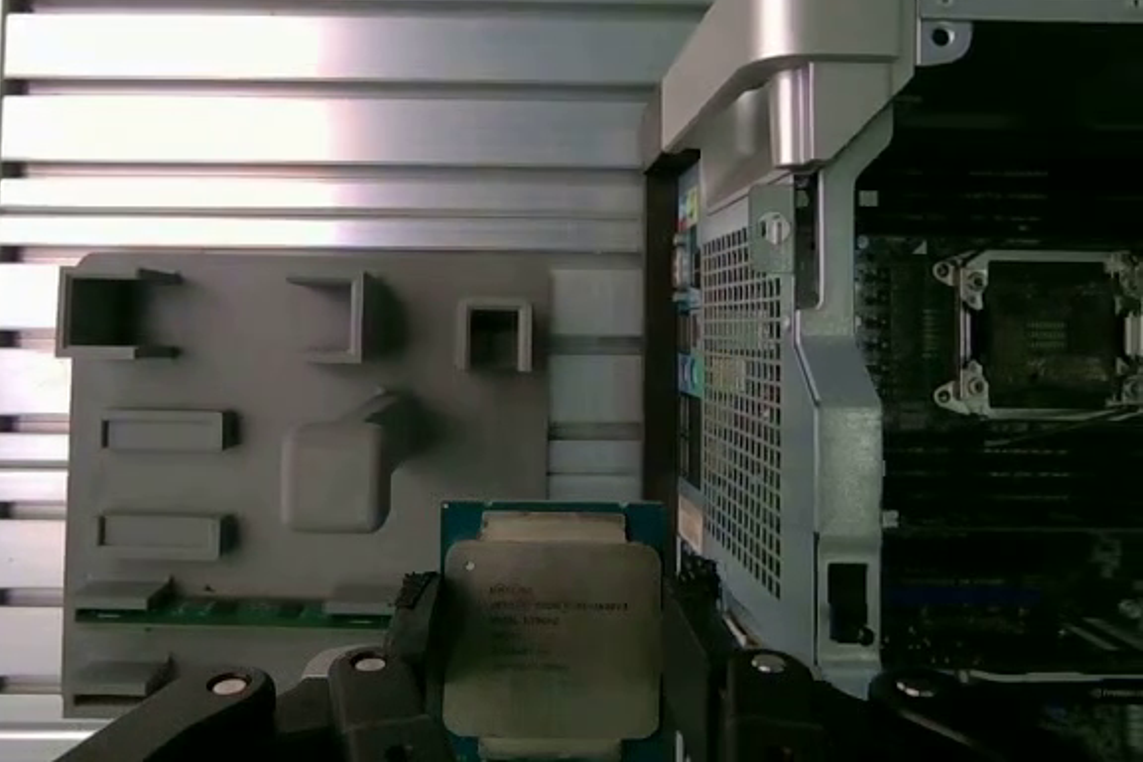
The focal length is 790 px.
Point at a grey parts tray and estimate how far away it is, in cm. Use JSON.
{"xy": [280, 413], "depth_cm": 35.7}
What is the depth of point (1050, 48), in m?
0.227
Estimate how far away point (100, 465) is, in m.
0.355
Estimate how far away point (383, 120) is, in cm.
37.0
